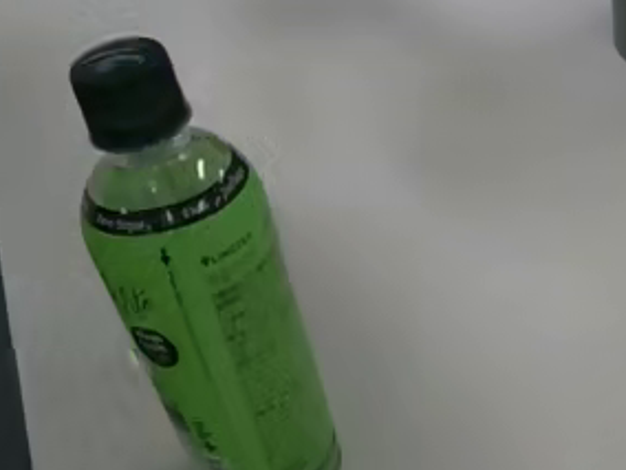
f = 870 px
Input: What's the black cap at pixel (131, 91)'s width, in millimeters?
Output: The black cap at pixel (131, 91) has a width of 29 mm.
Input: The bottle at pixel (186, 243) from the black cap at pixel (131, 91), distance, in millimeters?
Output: The estimated distance from the black cap at pixel (131, 91) to the bottle at pixel (186, 243) is 48 mm.
